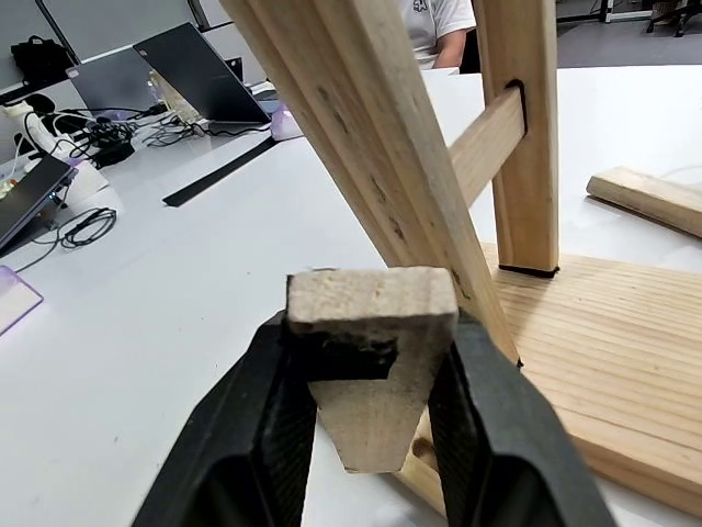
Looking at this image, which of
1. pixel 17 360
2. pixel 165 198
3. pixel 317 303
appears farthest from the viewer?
pixel 165 198

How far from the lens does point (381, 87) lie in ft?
0.28

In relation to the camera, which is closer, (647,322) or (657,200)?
(647,322)

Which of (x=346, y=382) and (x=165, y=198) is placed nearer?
(x=346, y=382)

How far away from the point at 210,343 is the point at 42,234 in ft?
1.88

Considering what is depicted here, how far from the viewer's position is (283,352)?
0.07 meters

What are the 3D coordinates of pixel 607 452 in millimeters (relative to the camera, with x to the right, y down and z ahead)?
(111, 76, 152)

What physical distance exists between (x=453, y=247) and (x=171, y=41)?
3.093 feet

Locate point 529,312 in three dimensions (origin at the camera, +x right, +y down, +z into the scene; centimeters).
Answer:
(10.5, 1.7, 21.2)

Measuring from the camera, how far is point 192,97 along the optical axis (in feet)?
3.02

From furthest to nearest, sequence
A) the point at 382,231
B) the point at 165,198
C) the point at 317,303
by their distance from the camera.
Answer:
1. the point at 165,198
2. the point at 382,231
3. the point at 317,303

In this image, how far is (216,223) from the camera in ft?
1.56

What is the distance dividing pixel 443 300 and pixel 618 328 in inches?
7.22

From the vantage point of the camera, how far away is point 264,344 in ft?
0.23

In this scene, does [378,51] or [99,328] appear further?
[99,328]

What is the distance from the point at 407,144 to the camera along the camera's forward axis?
9.4 centimetres

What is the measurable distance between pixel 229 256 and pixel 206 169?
370 millimetres

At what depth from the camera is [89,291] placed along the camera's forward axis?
1.355 ft

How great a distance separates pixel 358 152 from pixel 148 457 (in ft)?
0.80

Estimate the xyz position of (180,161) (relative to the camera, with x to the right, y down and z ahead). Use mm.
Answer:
(-414, -280, 756)

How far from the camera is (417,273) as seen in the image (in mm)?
65

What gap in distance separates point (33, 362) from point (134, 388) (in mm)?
152

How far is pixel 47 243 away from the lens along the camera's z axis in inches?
22.41
